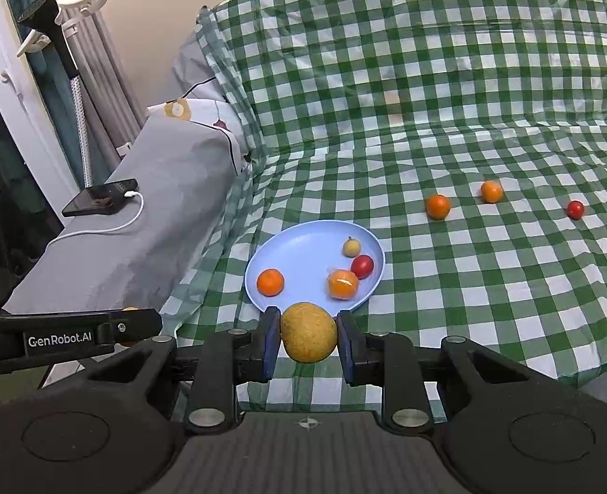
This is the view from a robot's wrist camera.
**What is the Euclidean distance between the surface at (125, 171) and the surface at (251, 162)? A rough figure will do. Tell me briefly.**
Close to 30 centimeters.

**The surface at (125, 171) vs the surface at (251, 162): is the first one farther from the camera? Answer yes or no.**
no

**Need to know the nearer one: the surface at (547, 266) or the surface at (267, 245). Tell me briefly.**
Closer: the surface at (547, 266)

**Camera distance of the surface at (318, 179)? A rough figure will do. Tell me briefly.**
67 centimeters or so.

